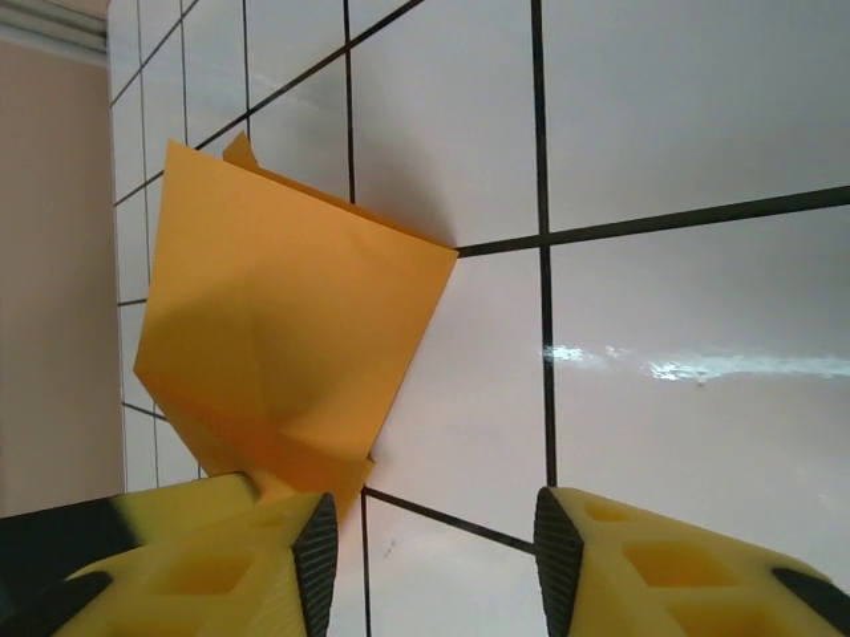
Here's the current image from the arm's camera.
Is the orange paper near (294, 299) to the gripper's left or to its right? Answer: Hmm, left.
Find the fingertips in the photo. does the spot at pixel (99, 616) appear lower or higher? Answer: In the photo, the spot at pixel (99, 616) appears lower than the fingertips.
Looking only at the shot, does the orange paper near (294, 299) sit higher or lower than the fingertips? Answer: In the shot, the orange paper near (294, 299) appears higher than the fingertips.
